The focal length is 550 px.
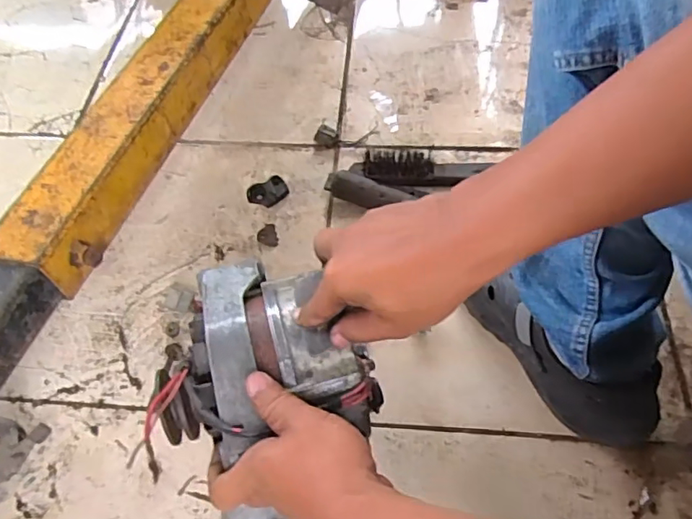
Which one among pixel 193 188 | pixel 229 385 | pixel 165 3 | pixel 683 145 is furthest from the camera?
pixel 165 3

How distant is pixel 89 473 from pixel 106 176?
309mm

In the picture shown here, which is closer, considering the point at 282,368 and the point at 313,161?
the point at 282,368

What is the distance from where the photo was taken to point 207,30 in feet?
2.274

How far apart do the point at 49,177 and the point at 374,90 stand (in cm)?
49.8

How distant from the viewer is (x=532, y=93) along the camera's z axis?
0.480 m

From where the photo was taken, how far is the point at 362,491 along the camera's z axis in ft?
0.942

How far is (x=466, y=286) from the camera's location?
0.970ft

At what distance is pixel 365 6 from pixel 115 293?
2.136ft

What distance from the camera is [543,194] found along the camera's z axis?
267mm

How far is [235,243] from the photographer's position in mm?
721

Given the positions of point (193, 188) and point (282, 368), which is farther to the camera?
point (193, 188)

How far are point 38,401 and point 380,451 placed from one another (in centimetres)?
38.2

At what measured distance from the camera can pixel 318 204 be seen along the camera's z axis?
0.752 meters

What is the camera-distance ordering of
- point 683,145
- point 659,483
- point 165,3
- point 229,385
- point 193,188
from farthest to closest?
point 165,3, point 193,188, point 659,483, point 229,385, point 683,145

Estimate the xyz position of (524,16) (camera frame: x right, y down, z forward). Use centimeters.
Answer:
(30.7, -41.8, 94.8)

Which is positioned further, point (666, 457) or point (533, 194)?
point (666, 457)

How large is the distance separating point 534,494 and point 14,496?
527 millimetres

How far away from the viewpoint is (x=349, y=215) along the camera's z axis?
75.1cm

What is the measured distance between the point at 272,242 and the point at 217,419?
1.239 ft

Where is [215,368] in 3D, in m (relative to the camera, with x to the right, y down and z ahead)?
(-0.092, 0.077, 0.387)

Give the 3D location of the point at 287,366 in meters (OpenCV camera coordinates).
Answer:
(-0.042, 0.076, 0.390)

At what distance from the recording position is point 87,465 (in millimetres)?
573
